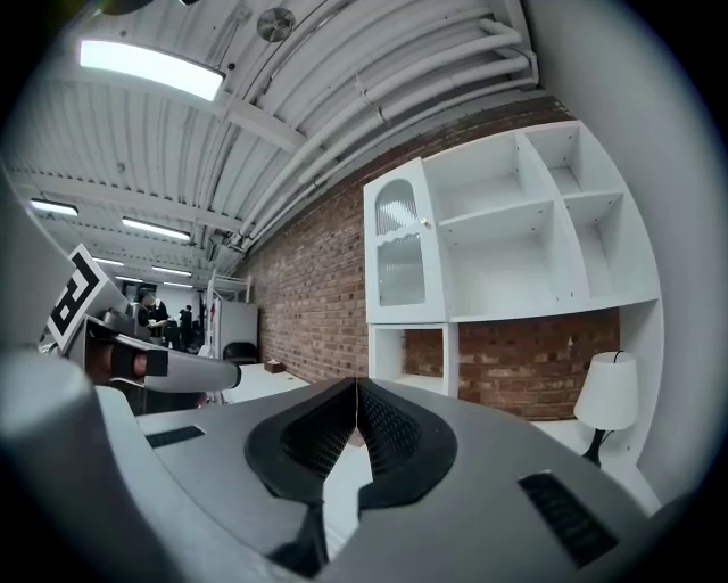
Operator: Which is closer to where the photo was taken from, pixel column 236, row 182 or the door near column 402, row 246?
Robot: door near column 402, row 246
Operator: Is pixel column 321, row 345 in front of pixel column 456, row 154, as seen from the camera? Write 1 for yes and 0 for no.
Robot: 0
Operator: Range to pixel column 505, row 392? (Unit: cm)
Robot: 53.7
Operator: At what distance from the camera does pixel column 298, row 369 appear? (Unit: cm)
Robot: 145.4
